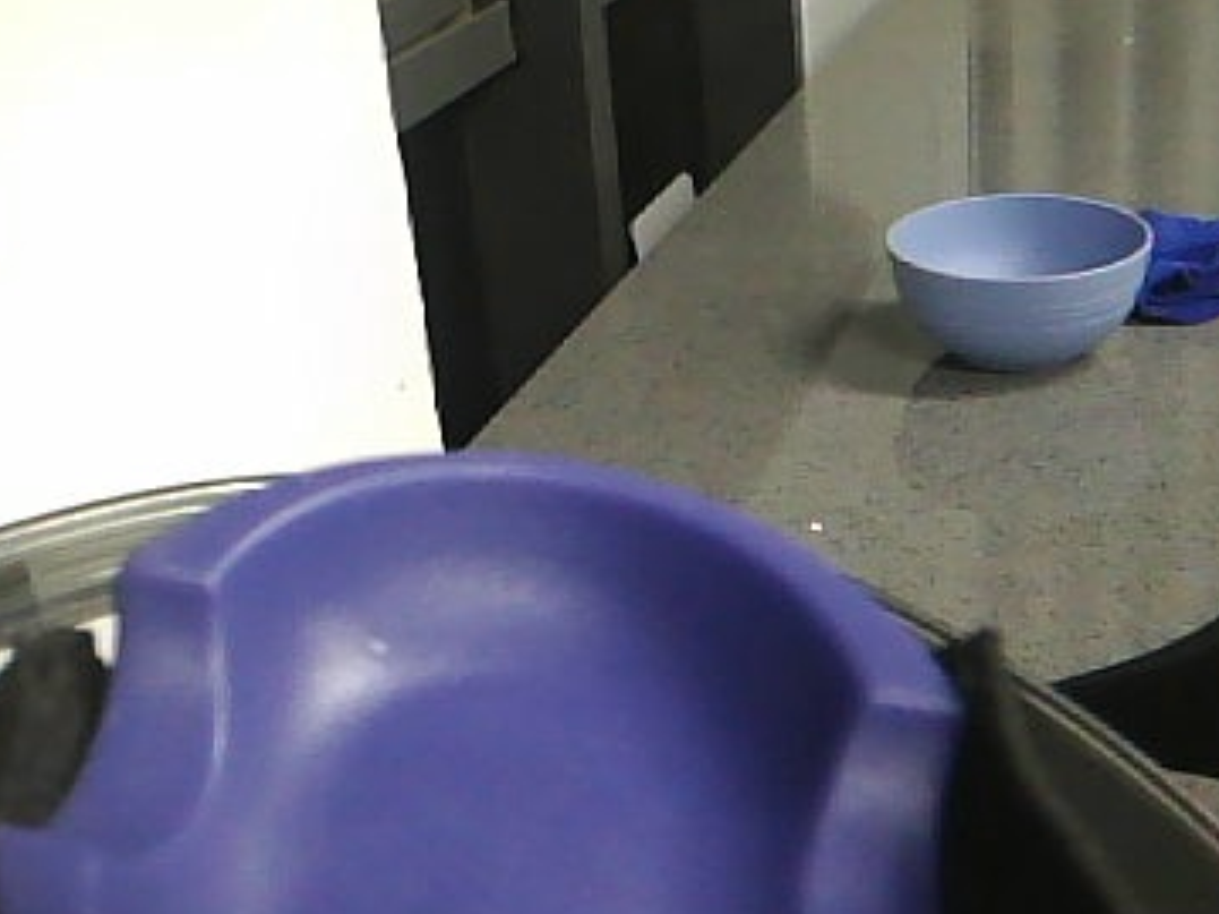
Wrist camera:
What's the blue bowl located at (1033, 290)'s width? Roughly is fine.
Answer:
Looks like 13 centimetres.
